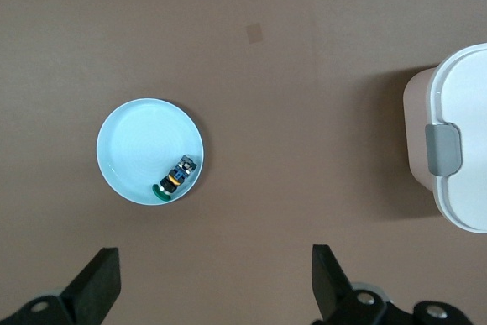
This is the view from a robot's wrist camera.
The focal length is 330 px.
[request] What's the distance from my viewpoint to the green cap seen at (161, 193)? [inches] Just the number.
[reply] 21.6
[request] What's the distance from my viewpoint to the white lidded container seen at (479, 175)? [inches] Just the number.
[reply] 15.5
[request] What's the distance from my viewpoint to the light blue plate seen at (135, 147)? [inches] Just the number.
[reply] 22.4
[request] Determine if the green cap seen at (161, 193) is positioned left of the end effector. (Y/N)
[reply] Y
[request] How much left-right adjustment before the fingers are lined up with the white lidded container seen at (479, 175)? [inches]
[reply] right: 11.9
[request] Is the light blue plate seen at (135, 147) to the gripper's left or to its right?
[reply] left
